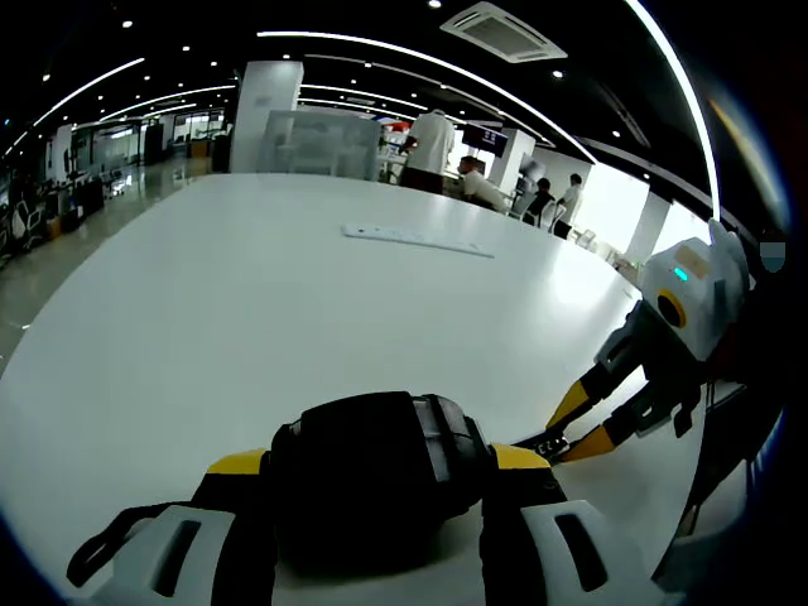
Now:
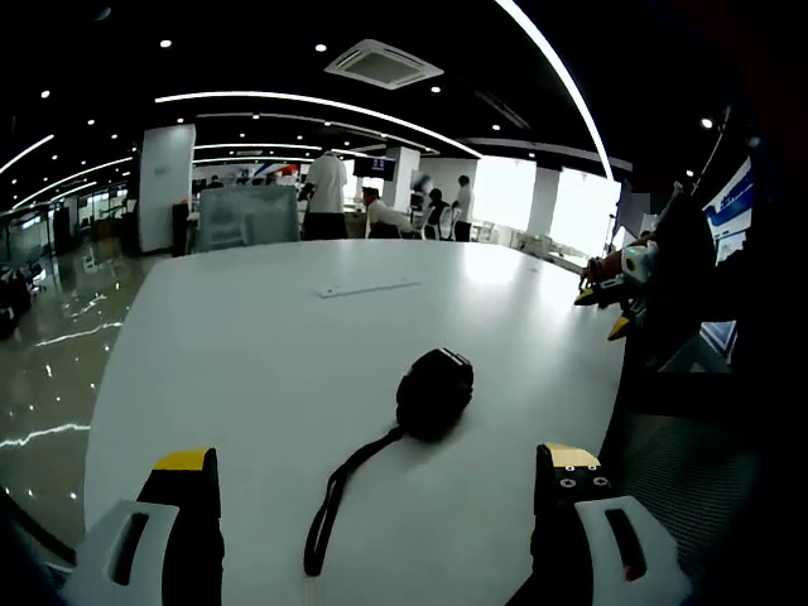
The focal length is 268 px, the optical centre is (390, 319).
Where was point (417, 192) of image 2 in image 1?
[524, 177]
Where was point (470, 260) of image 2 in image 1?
[560, 256]
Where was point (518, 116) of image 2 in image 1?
[639, 130]
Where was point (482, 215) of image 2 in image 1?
[584, 224]
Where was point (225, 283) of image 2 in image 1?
[250, 199]
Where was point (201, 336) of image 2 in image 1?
[171, 248]
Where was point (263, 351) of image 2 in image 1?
[210, 280]
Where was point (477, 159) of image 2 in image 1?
[592, 164]
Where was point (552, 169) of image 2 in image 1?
[663, 199]
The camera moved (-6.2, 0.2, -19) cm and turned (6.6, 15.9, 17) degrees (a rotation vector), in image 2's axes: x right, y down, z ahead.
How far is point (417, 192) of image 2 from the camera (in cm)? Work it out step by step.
Same point in image 1: (524, 177)
Lens distortion: too large to triangulate
Depth ≈ 529.1 cm
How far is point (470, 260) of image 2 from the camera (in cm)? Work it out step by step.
Same point in image 1: (560, 256)
Lens distortion: too large to triangulate
Depth ≈ 119.9 cm
